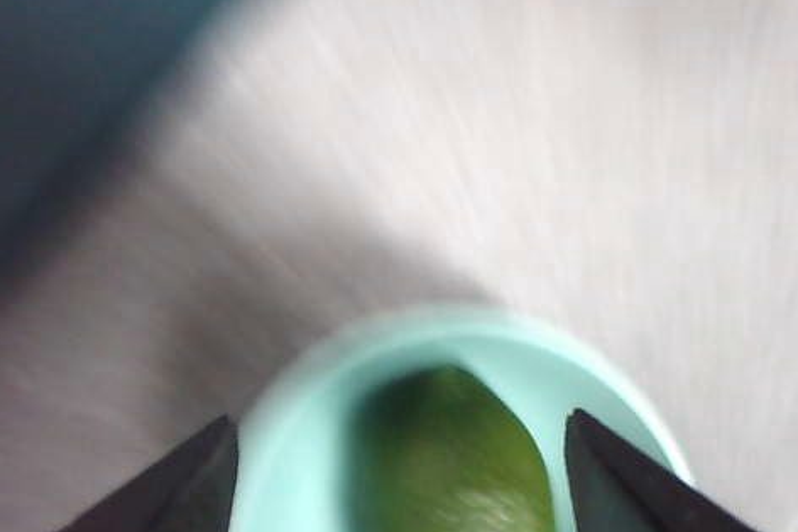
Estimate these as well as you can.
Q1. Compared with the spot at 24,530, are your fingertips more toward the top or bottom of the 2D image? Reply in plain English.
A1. The fingertips are nearer the top of the 2D image than the spot at 24,530.

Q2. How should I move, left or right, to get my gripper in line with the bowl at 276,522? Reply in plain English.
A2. The lateral correction needed for the bowl at 276,522 is to the left.

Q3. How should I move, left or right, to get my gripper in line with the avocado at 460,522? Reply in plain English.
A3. The lateral correction needed for the avocado at 460,522 is to the right.

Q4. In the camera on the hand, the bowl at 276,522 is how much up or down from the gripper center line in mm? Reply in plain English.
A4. In end-effector coordinates, the vertical delta from the gripper's pointing axis to the bowl at 276,522 is 71 millimeters down.

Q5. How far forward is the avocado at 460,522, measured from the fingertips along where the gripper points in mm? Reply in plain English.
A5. Along the tool axis, the avocado at 460,522 sits beyond the tool tip by 46 millimeters.

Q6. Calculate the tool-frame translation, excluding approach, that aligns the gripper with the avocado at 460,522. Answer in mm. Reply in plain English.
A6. The alignment correction needed for the avocado at 460,522 in the tool frame is 13 millimeters right and 56 millimeters down.

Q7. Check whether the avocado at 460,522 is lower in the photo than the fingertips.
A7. Yes.

